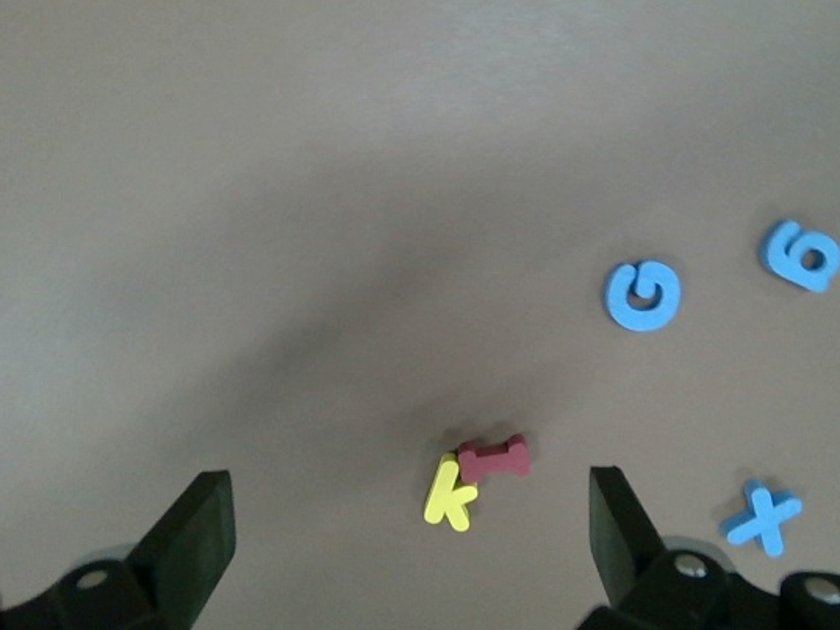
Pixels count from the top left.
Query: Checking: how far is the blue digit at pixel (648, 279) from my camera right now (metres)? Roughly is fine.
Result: About 0.26m.
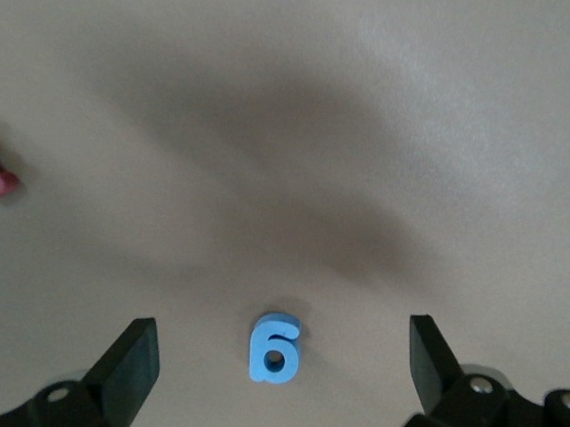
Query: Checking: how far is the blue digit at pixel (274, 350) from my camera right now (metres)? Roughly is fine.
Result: About 0.21m.
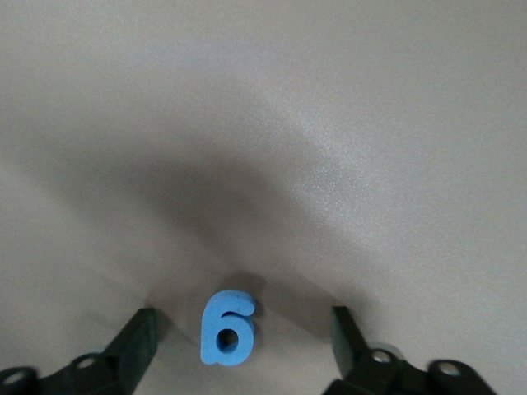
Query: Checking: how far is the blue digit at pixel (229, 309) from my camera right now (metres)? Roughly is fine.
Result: About 0.14m.
